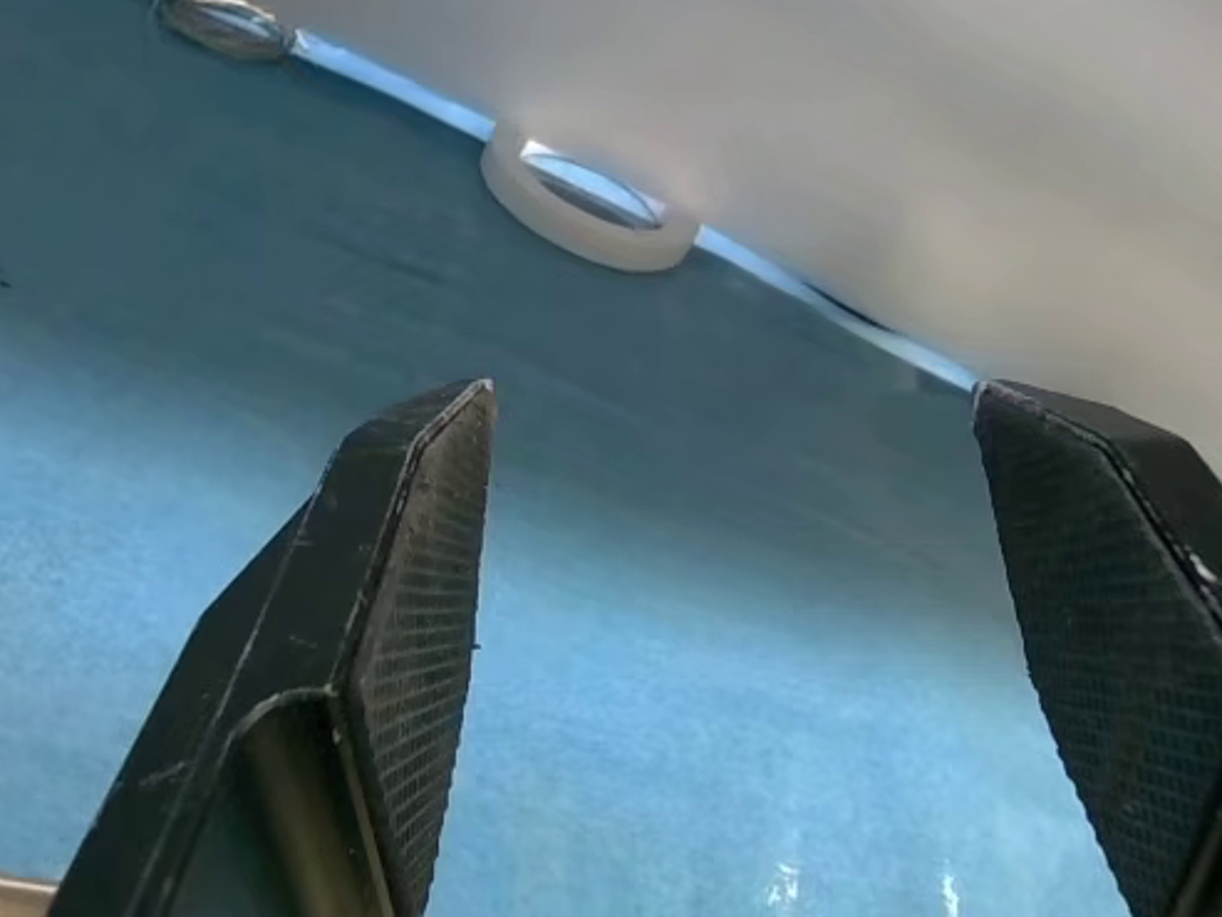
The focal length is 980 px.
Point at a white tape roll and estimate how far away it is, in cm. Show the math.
Position in the image: (630, 249)
Edges: (482, 159), (679, 258)
Size in pixels = √((679 - 482)² + (258 - 159)²) = 220 px
True size ≈ 9.2 cm
Distance from the camera = focal length · true size / size in pixels = 980 · 9.2 / 220 = 41.0 cm
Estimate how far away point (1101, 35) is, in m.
0.381
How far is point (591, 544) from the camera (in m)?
0.262
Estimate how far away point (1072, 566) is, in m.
0.082
